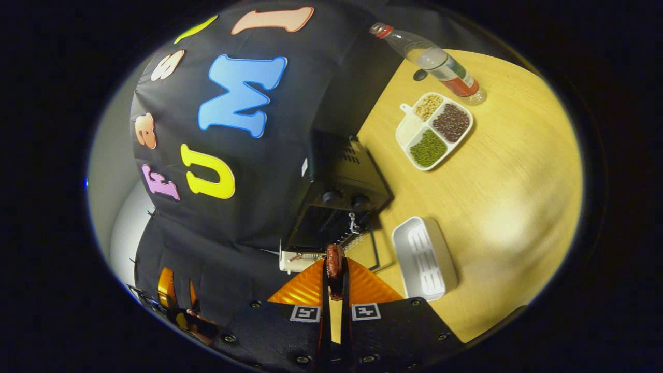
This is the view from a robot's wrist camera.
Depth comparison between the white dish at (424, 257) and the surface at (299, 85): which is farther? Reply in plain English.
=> The farther one is the surface at (299, 85).
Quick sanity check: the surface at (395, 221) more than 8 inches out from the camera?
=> Yes
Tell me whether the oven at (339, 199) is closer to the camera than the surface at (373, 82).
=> Yes
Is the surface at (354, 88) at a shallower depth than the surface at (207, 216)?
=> Yes
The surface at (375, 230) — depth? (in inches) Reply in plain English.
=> The camera is 14.6 inches from the surface at (375, 230).
